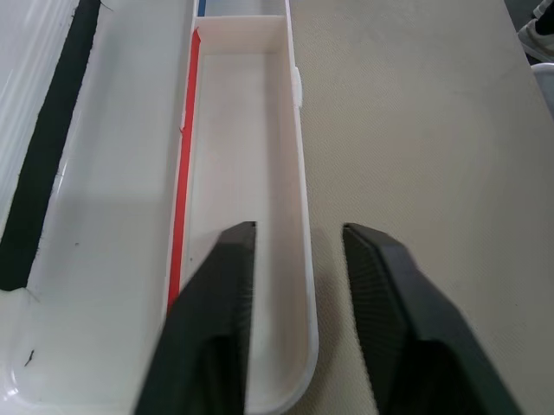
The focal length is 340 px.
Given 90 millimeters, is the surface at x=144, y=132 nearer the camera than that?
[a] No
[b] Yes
[a] No
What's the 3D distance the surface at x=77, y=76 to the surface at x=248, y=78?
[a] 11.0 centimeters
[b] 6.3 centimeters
[b] 6.3 centimeters
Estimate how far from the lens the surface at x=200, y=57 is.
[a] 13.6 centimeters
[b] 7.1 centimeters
[a] 13.6 centimeters
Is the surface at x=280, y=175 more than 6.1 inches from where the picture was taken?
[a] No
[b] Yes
[a] No
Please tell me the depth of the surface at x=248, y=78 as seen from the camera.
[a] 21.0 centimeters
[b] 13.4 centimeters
[b] 13.4 centimeters
